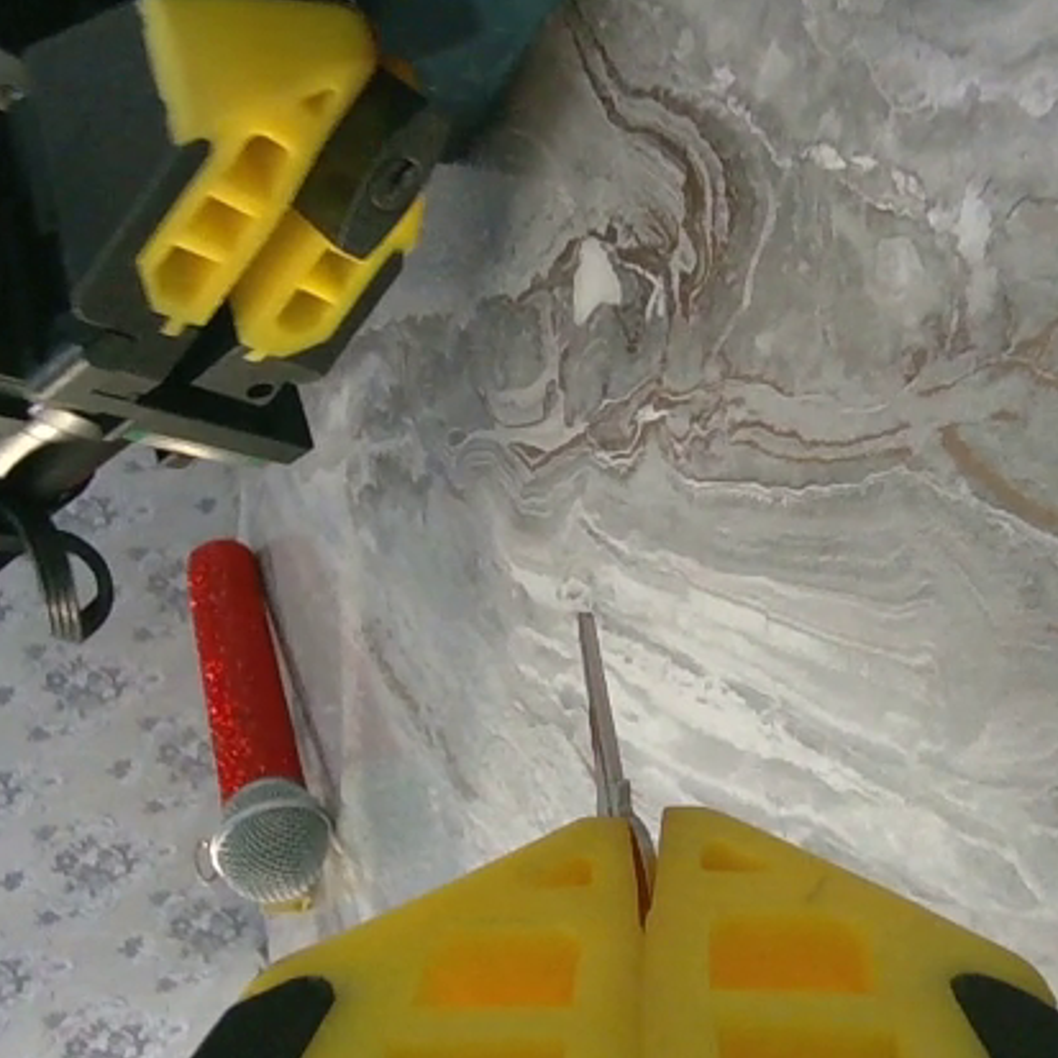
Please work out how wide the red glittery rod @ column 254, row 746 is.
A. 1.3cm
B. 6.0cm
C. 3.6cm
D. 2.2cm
C.
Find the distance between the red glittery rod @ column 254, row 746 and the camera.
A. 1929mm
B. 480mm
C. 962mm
B.
